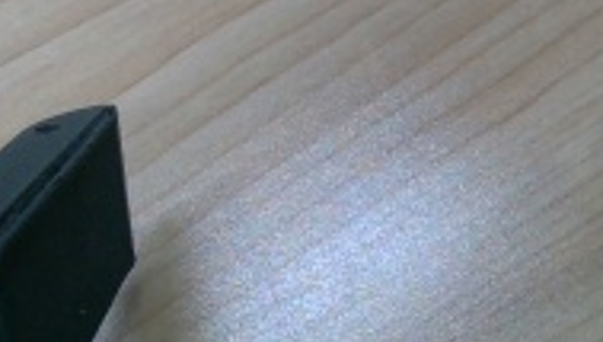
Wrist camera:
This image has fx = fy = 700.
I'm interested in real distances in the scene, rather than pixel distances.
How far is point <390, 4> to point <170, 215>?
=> Somewhere around 5.5 centimetres.
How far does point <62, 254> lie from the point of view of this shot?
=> Around 8.0 centimetres.
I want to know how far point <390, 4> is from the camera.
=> Approximately 12.8 centimetres.
